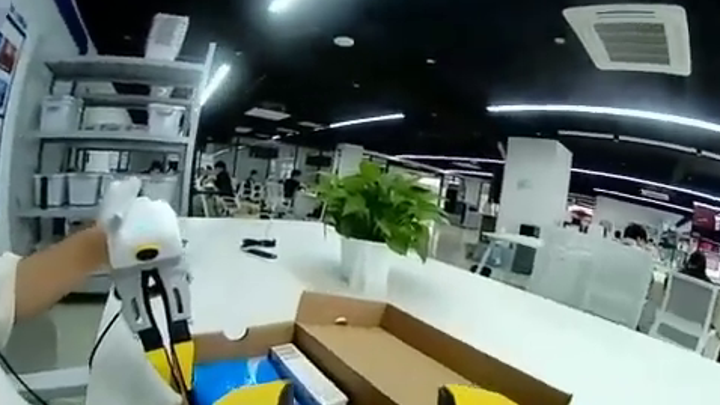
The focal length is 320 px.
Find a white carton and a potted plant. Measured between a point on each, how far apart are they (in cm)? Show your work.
White carton: pixel (321, 398), depth ≈ 27.2 cm
Potted plant: pixel (381, 213), depth ≈ 79.6 cm
Gap in the image plane ≈ 24.5 cm
Depth gap = 79.6 - 27.2 = 52.4 cm
Total distance = sqrt(gap in the image plane^2 + depth gap^2) = sqrt(24.5^2 + 52.4^2) = 57.8 cm
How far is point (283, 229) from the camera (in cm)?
159.0
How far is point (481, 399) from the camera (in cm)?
9.1
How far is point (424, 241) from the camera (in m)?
0.835
